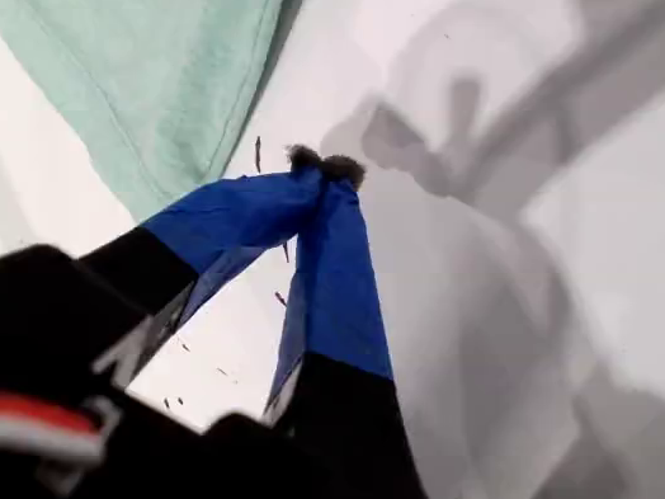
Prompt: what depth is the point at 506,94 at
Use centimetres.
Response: It's 14.0 centimetres away.

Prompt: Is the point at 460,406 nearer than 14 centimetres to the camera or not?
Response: No.

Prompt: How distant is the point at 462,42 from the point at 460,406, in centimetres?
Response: 9.8 centimetres

